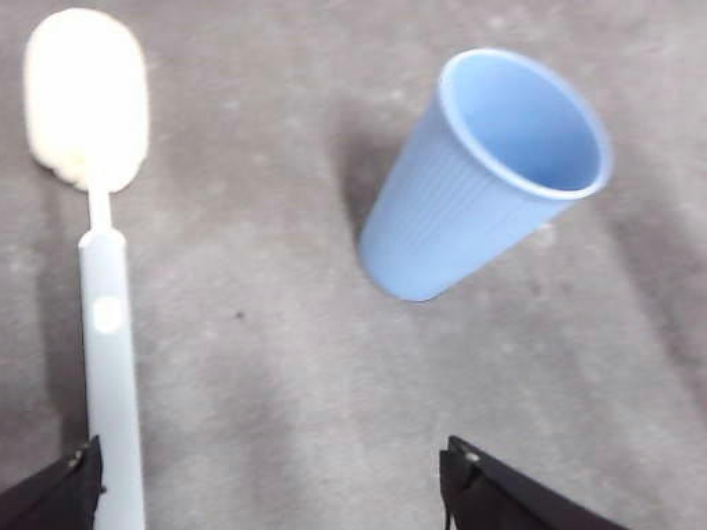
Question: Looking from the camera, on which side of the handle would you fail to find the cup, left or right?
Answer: Left.

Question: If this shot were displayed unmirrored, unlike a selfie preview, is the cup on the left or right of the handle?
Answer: Right.

